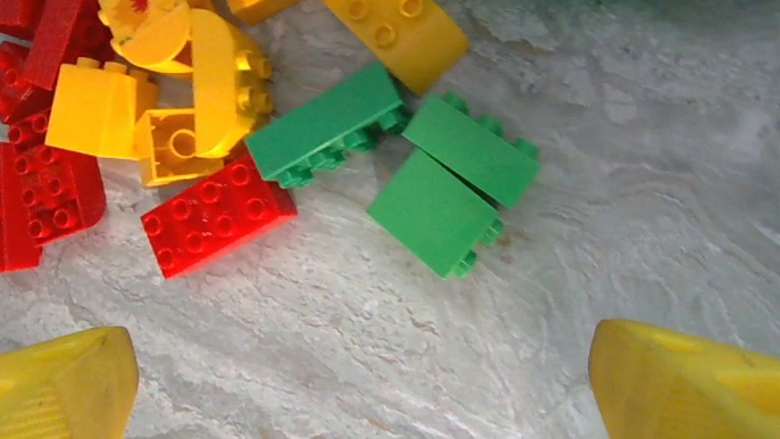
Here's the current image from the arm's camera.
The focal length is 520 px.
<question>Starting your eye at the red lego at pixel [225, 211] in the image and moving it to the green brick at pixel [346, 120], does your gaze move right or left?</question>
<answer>right</answer>
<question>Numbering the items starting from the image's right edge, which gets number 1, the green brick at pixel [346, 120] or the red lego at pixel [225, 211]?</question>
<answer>the green brick</answer>
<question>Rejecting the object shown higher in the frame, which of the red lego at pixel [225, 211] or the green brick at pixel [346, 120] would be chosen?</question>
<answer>the red lego</answer>
